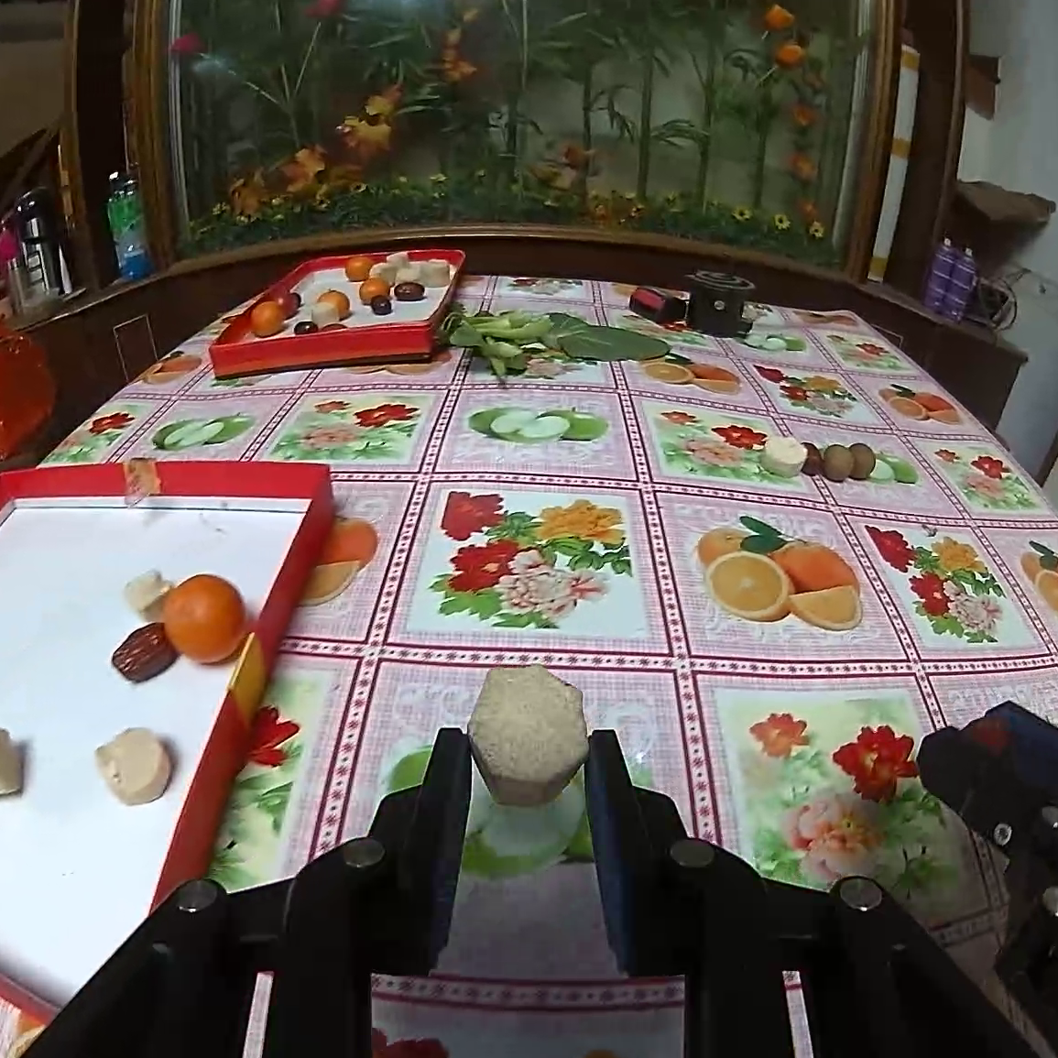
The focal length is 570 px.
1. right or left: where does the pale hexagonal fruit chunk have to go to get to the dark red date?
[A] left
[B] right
A
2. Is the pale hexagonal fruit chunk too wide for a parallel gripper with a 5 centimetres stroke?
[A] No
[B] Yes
A
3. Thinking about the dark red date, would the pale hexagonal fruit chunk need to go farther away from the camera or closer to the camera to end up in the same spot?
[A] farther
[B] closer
A
